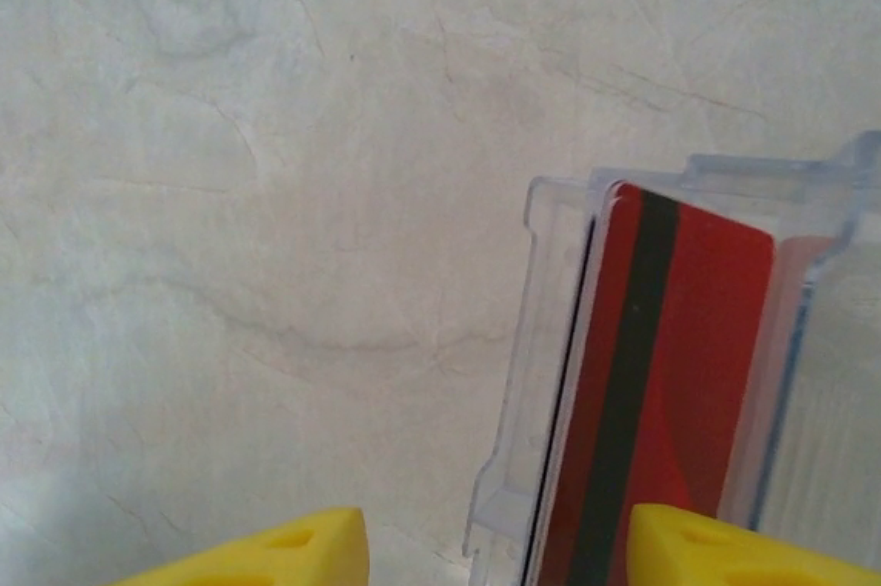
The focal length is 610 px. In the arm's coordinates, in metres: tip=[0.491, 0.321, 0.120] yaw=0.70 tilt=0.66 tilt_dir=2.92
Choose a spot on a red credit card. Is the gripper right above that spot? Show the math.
Red credit card: at (675, 300)
Spot straight below the gripper: (528, 513)
Error right in the picture ≈ 0.023 m
Error up in the picture ≈ 0.037 m
Picture right, in the arm's axes = (cos(yaw), sin(yaw)) = (cos(0.70), sin(0.70)) = (0.765, 0.644)
Picture up, in the arm's axes = (-sin(yaw), cos(yaw)) = (-0.644, 0.765)
Move = error right * picture right + error up * picture up = 0.023 * (0.765, 0.644) + 0.037 * (-0.644, 0.765) = (-0.006, 0.043) m
Goal = tip + move = (0.491, 0.321) + (-0.006, 0.043) = (0.485, 0.364) m
Distance to move = sqrt((-0.006)^2 + 0.043^2) = 0.043 m
Lined up (within 0.02 m)? 0.043 >= 0.02, so no
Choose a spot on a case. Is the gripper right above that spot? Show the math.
Case: at (857, 460)
Spot straight below the gripper: (528, 513)
Error right in the picture ≈ 0.058 m
Error up in the picture ≈ -0.002 m
Picture right, in the arm's axes = (cos(yaw), sin(yaw)) = (cos(0.70), sin(0.70)) = (0.765, 0.644)
Picture up, in the arm's axes = (-sin(yaw), cos(yaw)) = (-0.644, 0.765)
Move = error right * picture right + error up * picture up = 0.058 * (0.765, 0.644) + (-0.002) * (-0.644, 0.765) = (0.046, 0.036) m
Goal = tip + move = (0.491, 0.321) + (0.046, 0.036) = (0.537, 0.357) m
Distance to move = sqrt(0.046^2 + 0.036^2) = 0.058 m
Lined up (within 0.02 m)? 0.058 >= 0.02, so no
